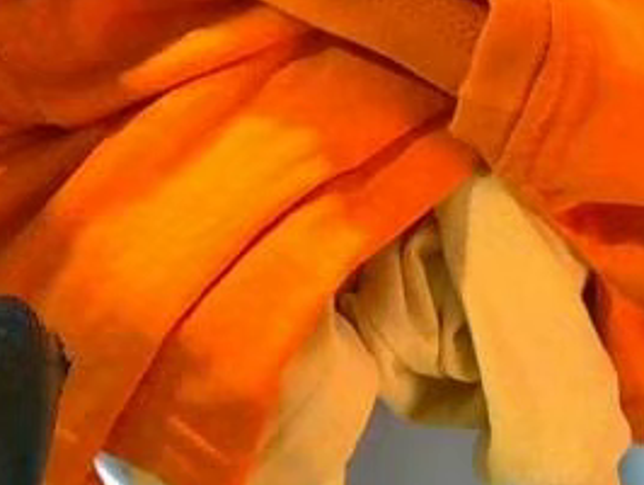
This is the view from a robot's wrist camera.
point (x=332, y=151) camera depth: 25.0 centimetres
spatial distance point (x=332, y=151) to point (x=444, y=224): 3.5 centimetres
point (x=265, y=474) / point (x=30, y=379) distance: 16.1 centimetres
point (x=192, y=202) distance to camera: 25.1 centimetres
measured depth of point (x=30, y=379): 9.5 centimetres
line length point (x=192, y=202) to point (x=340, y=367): 5.7 centimetres
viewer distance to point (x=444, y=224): 25.5 centimetres
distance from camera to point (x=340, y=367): 25.2 centimetres
